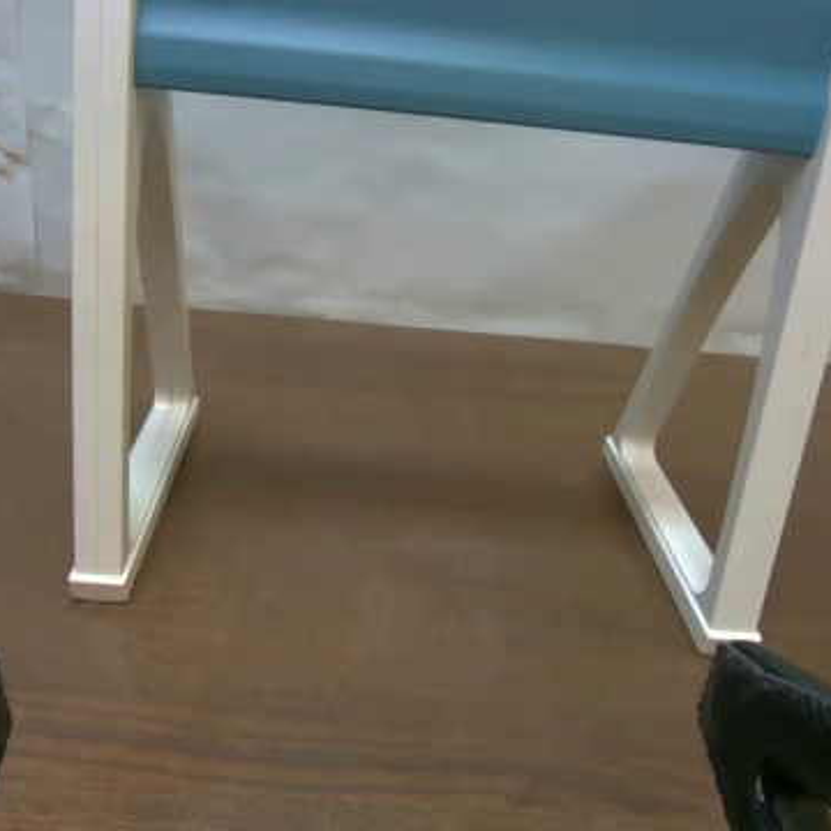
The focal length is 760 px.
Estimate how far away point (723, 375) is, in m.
0.610
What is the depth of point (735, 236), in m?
0.347
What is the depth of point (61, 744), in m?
0.273
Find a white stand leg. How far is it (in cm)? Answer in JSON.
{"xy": [123, 192], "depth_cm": 28.5}
